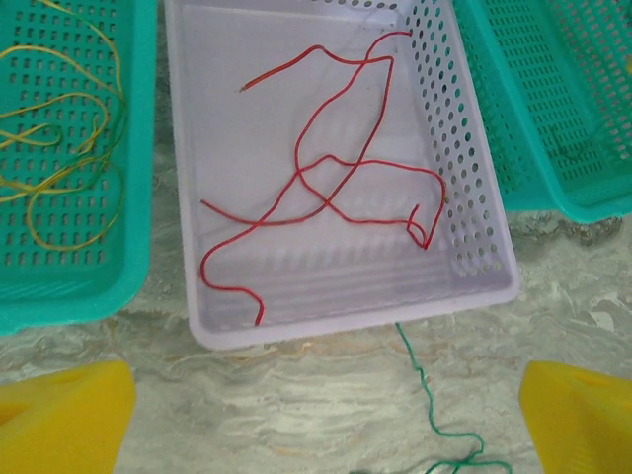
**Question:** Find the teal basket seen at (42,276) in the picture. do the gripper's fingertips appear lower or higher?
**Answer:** lower

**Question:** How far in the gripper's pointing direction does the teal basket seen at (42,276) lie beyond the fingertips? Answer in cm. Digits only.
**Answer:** 17.8

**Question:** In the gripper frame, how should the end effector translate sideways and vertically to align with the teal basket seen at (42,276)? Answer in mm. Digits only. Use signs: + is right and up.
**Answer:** (-214, -81)

